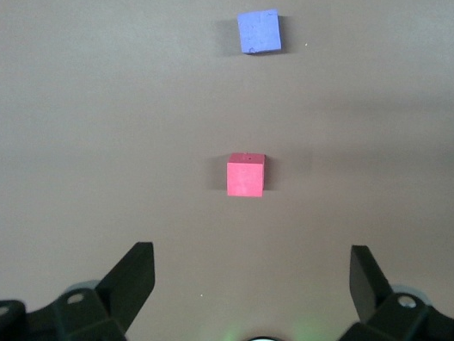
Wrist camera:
How far must the fingertips go to be at the purple-blue block seen at (x=258, y=26)?
Options: 41.5 cm | 59.2 cm
=> 41.5 cm
Looking at this frame, how far are the fingertips from the pinkish-red block seen at (x=245, y=166)?
Options: 39.6 cm | 56.0 cm
=> 39.6 cm
